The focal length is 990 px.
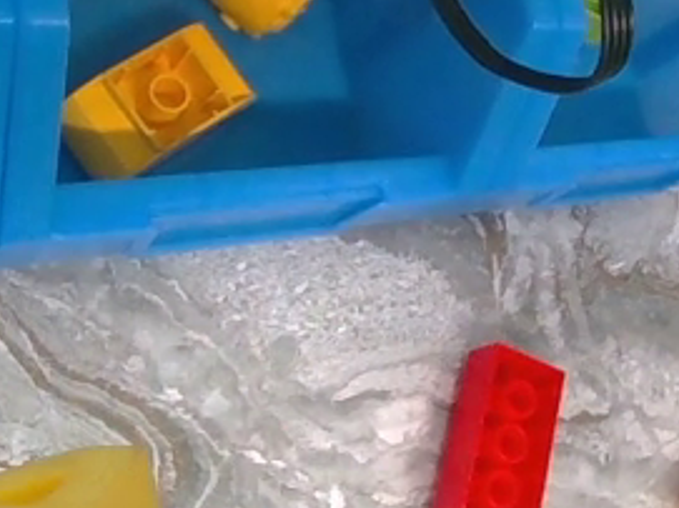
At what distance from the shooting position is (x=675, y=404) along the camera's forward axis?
411 millimetres

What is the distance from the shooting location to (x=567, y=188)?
0.354 metres

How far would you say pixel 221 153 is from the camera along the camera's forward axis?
1.134ft

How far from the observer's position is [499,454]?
34.5 cm

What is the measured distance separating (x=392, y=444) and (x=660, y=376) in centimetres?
13.1

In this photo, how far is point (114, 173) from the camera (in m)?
0.315

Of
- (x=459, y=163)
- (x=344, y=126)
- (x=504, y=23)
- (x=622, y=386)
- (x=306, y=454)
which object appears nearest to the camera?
(x=504, y=23)

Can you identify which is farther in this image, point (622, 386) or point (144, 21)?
point (622, 386)

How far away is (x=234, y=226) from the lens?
30.1 centimetres

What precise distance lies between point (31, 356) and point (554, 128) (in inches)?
8.95

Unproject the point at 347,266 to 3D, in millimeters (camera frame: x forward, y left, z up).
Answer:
(362, -3, -4)

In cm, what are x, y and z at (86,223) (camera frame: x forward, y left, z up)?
(26.7, 6.6, 0.8)

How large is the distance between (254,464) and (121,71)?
0.435 feet

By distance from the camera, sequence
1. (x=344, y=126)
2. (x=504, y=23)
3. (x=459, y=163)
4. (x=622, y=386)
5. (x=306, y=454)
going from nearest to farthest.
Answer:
1. (x=504, y=23)
2. (x=459, y=163)
3. (x=306, y=454)
4. (x=344, y=126)
5. (x=622, y=386)

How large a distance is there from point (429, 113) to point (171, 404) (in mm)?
124

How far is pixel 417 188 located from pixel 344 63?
0.080m

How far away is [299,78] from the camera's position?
1.198 ft

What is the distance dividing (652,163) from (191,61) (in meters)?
0.174

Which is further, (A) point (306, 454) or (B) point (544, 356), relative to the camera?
(B) point (544, 356)

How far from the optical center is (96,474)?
8.7 cm

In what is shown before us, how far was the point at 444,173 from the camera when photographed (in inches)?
12.51

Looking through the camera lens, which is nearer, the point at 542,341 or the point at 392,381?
the point at 392,381

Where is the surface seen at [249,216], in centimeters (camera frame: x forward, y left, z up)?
(29.4, 2.6, 1.1)
